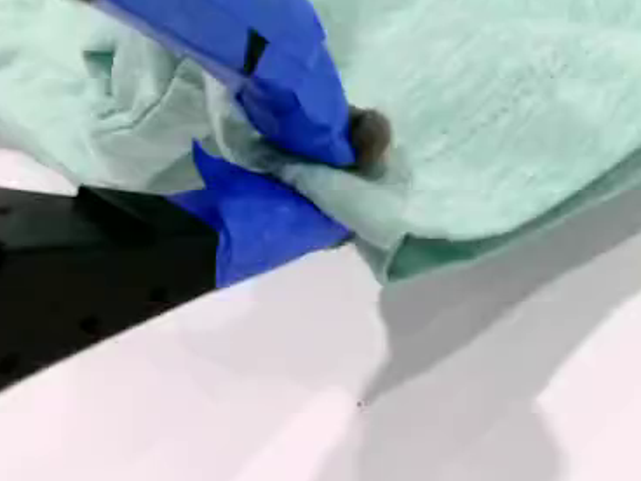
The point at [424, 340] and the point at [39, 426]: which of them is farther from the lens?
point at [39, 426]
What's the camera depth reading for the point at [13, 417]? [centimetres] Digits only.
20
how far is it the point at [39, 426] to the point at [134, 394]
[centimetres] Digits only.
4
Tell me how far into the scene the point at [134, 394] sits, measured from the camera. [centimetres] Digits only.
18
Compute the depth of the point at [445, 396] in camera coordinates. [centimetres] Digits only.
13
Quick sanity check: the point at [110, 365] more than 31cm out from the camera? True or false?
false
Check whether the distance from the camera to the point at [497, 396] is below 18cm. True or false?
true
